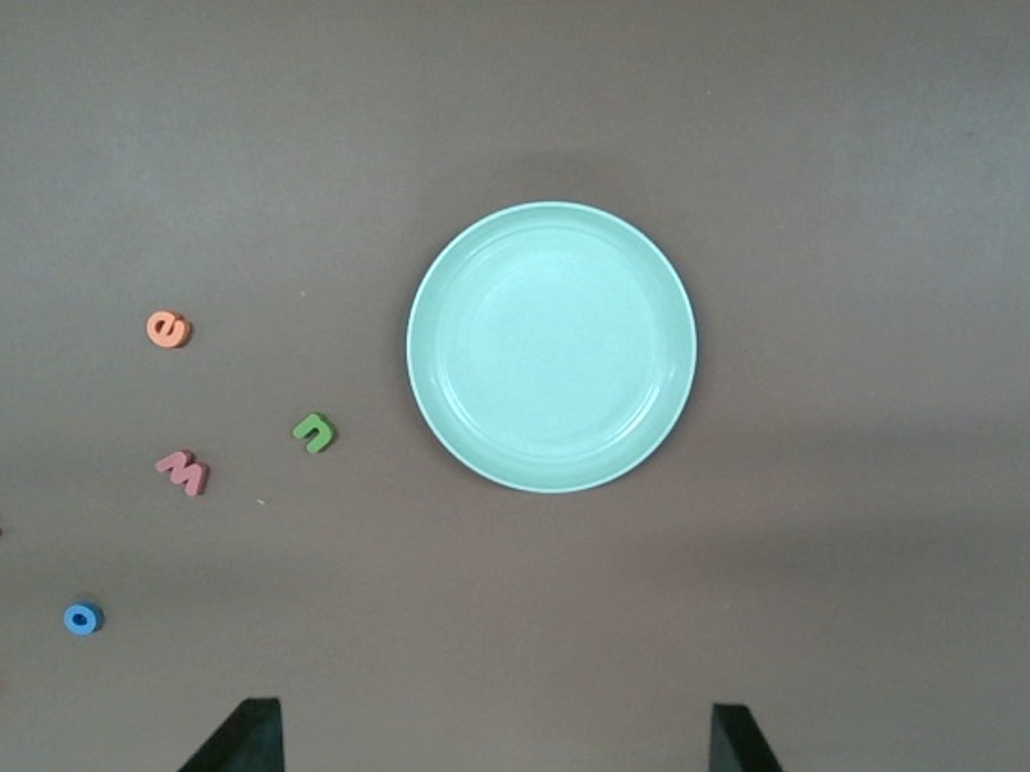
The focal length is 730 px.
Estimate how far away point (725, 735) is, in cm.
13.4
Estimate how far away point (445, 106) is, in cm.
48.7
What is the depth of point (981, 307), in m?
0.52
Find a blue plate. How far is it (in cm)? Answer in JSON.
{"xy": [552, 334], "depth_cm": 51.7}
